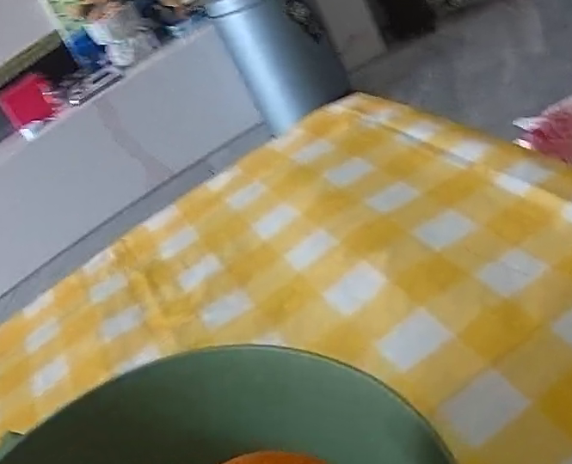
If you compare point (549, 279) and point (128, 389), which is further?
point (549, 279)

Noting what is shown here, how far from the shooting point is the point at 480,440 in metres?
0.230

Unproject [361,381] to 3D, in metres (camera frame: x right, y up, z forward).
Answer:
(0.021, -0.041, 0.175)

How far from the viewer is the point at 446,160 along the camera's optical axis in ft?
1.341

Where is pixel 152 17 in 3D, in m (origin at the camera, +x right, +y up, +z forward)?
(-0.364, 0.612, 1.722)

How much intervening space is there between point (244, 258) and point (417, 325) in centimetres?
15.0

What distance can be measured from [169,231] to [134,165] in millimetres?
1217

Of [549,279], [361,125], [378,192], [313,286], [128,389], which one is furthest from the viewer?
[361,125]

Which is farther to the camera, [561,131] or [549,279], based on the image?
[561,131]

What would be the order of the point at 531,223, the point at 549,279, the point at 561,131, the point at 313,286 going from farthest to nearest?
the point at 561,131 → the point at 313,286 → the point at 531,223 → the point at 549,279

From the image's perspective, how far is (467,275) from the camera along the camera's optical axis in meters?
0.310

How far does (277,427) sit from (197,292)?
0.199 m

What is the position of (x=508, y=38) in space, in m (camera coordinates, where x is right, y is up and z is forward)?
(0.586, 0.536, 1.608)

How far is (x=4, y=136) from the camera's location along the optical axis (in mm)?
1718

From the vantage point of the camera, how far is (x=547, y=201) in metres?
0.332

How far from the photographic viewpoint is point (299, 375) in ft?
0.643

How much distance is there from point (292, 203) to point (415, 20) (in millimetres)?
1591

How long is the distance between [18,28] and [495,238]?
1.677m

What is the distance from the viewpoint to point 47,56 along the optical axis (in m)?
1.722

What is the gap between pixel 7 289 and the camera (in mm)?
1606

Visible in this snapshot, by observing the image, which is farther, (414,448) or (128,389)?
(128,389)

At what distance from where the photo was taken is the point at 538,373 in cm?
24.4

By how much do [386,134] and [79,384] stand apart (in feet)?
0.905
